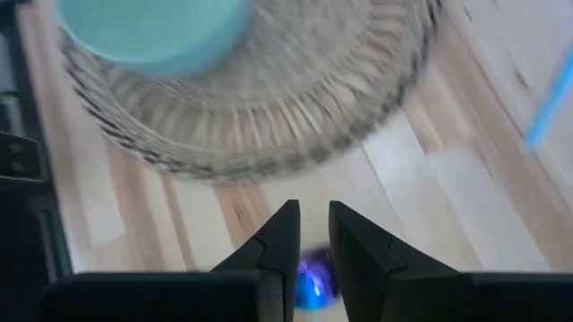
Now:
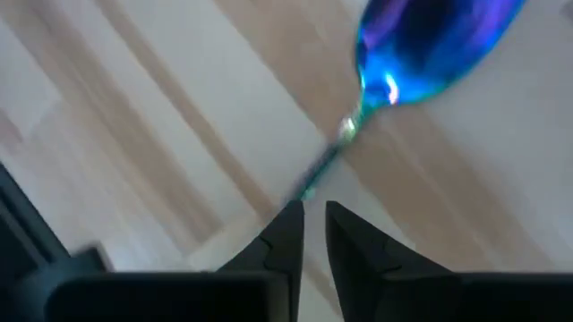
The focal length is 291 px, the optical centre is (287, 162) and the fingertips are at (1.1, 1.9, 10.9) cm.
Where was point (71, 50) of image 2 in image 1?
[141, 210]
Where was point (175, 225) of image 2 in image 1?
out of view
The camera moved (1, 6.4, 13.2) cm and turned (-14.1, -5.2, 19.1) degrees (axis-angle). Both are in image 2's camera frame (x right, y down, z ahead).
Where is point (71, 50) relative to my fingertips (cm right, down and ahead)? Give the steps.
In image 1: (141, 210)
Lens distortion: small
Corrected for the turn = (141, 210) rotated by (14.1, 5.2, -19.1) degrees = (186, 177)
Shift in y = 177 − 50 = 127 px
Pixels from centre = 177 − 162 = 15 px
Depth = (focal length × move down − pixels from centre × move ahead) / shift = (291 × 6.4 − 15 × 13.2) / 127 = (1862.4 − 198) / 127 = 1664.4 / 127 = 13.1 cm
Right of the camera ≈ -9.9 cm
Down from the camera ≈ -5.1 cm
From the fingertips = (right, down, depth) − fingertips = (-9.9, -5.1, 13.1) − (1.1, 1.9, 10.9) = (-11.0, -7.0, 2.2) cm
Between the fingers? no
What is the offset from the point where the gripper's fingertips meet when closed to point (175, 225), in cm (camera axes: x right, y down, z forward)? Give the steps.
In image 1: out of view, so can't triangulate
Estimated depth ≈ 12.9 cm
Right of the camera = (x − centre x) × depth / focal length = (175 − 287) × 12.9 / 291 = -5.0 cm
Down from the camera = (y − centre y) × depth / focal length = (225 − 162) × 12.9 / 291 = 2.8 cm
From the fingertips = (right, down, depth) − fingertips = (-5.0, 2.8, 12.9) − (1.1, 1.9, 10.9) = (-6.1, 0.9, 2.0) cm
Between the fingers? no
